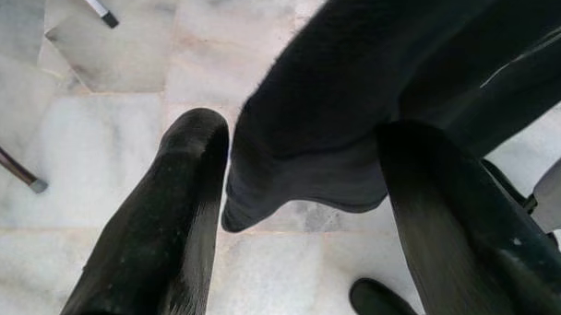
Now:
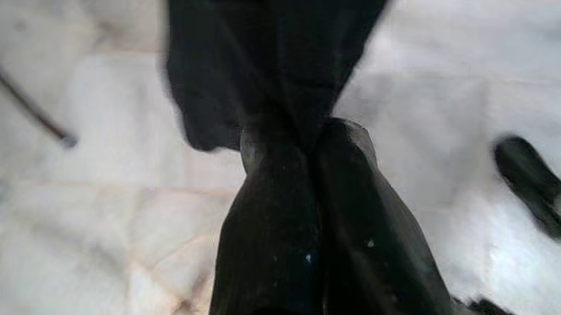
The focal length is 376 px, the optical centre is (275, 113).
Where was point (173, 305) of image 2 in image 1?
out of view
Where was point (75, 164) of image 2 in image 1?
[45, 209]
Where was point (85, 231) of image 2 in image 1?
[54, 280]
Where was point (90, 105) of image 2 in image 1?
[63, 147]
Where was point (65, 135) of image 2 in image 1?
[35, 179]
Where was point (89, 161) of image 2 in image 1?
[60, 205]
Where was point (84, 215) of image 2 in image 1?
[54, 263]
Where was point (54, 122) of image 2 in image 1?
[25, 166]
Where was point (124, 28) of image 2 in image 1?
[98, 70]
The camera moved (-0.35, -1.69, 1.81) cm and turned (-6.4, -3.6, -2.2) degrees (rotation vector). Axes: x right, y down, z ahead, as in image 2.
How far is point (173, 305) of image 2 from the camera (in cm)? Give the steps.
Match in image 1: out of view, so can't triangulate
Estimated depth ≈ 71.5 cm
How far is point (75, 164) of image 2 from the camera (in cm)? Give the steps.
Match in image 1: (45, 209)
Lens distortion: small
With the camera's turn undone = (45, 209) rotated by (6.4, 3.6, 2.2) degrees = (78, 155)
Disparity in y = 155 - 164 = -9 px, too small to triangulate
Estimated depth ≈ 80.6 cm
